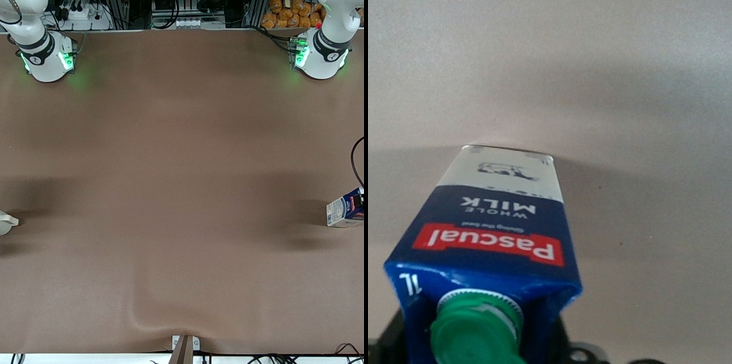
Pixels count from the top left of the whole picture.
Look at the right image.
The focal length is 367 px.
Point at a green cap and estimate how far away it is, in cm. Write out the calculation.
Position in the image: (477, 340)
Edges: (433, 321), (524, 360)
Size in the image = √((524 − 433)² + (360 − 321)²) = 99 px
Physical size ≈ 3.2 cm
Distance = focal length × physical size ÷ size in the image = 367 × 3.2 ÷ 99 = 11.9 cm
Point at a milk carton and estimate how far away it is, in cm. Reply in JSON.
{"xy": [485, 269], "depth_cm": 12.5}
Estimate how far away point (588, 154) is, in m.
0.303
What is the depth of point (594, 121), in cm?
29.4
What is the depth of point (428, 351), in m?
0.130
